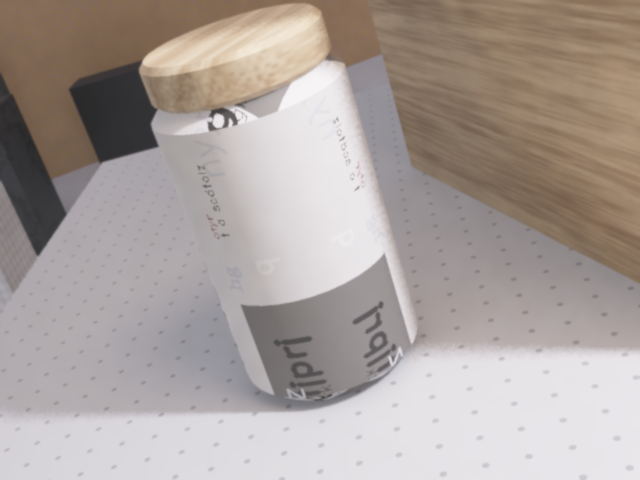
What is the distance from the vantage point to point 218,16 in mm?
3808

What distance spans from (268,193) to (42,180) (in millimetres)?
2977

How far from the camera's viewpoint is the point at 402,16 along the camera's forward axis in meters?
0.415

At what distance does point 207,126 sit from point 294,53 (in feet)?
0.111

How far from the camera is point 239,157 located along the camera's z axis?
0.883 feet

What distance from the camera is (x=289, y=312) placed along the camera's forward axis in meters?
0.293

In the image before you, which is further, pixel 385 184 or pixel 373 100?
pixel 373 100

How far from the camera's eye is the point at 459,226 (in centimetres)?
40.3

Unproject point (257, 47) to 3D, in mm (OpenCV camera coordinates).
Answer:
(-18, -56, 261)

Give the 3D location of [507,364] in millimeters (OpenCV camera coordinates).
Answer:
(63, 42, 303)

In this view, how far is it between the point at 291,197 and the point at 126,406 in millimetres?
126

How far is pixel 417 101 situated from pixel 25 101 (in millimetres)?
3512

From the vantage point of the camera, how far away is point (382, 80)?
3715 millimetres

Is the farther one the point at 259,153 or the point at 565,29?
the point at 565,29

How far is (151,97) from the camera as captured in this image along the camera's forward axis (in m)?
0.281

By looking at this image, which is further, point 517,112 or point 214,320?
point 214,320

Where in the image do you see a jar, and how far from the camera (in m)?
(283,200), 0.276 m

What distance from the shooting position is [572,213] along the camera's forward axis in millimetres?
346
